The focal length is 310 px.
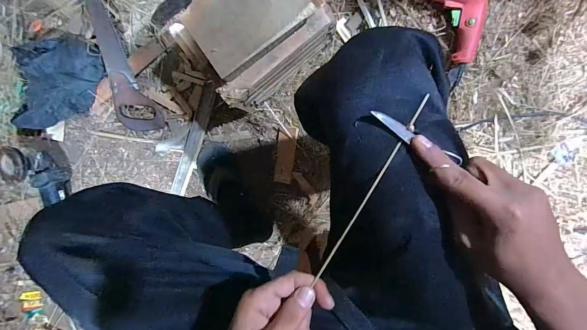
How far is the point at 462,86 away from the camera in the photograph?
680mm

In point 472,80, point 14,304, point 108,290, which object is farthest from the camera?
point 14,304

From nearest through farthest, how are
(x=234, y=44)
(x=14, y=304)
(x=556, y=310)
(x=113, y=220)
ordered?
(x=556, y=310) → (x=113, y=220) → (x=234, y=44) → (x=14, y=304)

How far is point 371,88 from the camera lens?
250mm

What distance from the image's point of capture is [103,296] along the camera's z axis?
1.141 feet

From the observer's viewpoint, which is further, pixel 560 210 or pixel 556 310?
pixel 560 210

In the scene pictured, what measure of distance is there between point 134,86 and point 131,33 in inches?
5.09

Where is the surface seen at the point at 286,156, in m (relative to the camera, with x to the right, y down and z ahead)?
(-0.017, -0.021, 0.787)

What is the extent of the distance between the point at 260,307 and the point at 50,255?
26.1 centimetres

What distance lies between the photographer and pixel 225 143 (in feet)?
2.62

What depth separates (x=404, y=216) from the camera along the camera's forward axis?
272 millimetres

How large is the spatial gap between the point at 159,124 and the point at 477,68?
0.77 metres

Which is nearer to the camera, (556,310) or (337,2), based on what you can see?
(556,310)

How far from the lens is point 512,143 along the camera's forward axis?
0.69 m

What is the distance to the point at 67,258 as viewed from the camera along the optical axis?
1.143 ft

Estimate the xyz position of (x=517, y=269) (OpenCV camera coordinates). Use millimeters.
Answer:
(172, 81, 234)

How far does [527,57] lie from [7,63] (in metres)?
1.23

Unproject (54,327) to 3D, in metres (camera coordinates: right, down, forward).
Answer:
(-0.675, 0.461, 0.887)

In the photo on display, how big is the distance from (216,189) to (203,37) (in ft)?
1.27

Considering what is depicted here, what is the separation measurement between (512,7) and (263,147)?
0.63m

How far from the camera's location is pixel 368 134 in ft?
0.85

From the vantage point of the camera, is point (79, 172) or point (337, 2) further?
point (79, 172)

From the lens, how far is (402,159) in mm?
258
